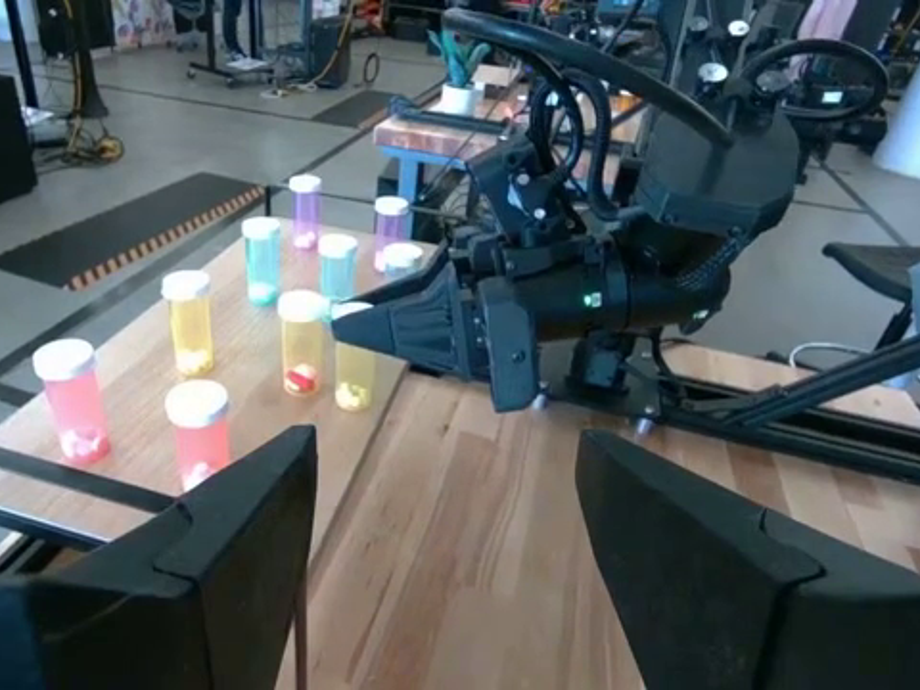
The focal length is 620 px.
Operator: If a hook dragged the red-pink medicine bottle @ (64, 361) horizontally until it reached the nearer side edge of the picture, would it move left or right?
Robot: left
Operator: Is the red-pink medicine bottle @ (64, 361) inside a full-height crop that spans from the image's left edge to the gripper?
Robot: yes
